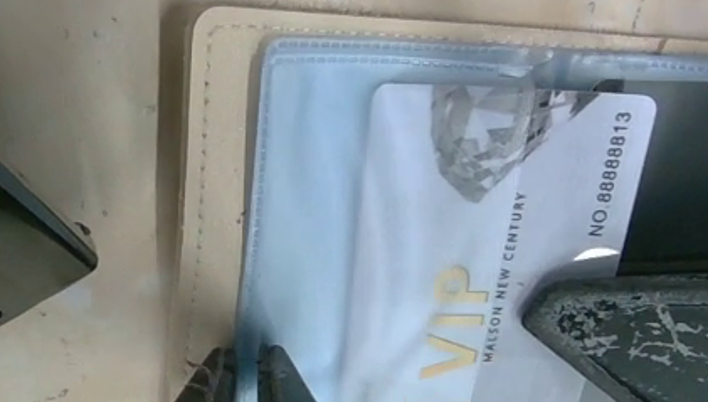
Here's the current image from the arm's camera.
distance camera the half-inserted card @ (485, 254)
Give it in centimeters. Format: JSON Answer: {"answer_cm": 15.7}
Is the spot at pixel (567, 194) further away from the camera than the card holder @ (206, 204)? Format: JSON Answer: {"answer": true}
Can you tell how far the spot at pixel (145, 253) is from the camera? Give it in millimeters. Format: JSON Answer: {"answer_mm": 136}
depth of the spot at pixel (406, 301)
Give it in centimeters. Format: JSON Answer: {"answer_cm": 15.5}
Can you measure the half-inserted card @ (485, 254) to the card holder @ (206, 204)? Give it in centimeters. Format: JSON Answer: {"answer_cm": 6.0}
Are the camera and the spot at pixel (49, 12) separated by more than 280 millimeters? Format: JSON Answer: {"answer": false}
